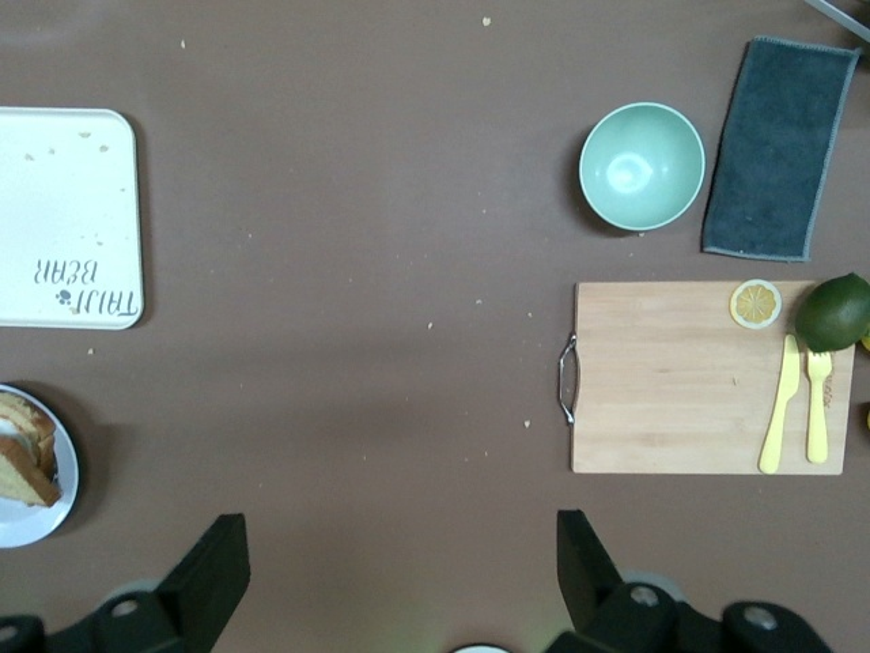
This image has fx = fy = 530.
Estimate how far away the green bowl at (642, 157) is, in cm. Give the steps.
Actual size ≈ 13.4 cm
Edge pixels: (598, 123), (686, 210)
Size in pixels = √((686 - 598)² + (210 - 123)²) = 124 px
Distance = focal length × actual size / size in pixels = 530 × 13.4 / 124 = 57.3 cm
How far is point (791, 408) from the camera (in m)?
0.629
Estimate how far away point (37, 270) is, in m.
0.661
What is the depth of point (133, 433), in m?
0.689
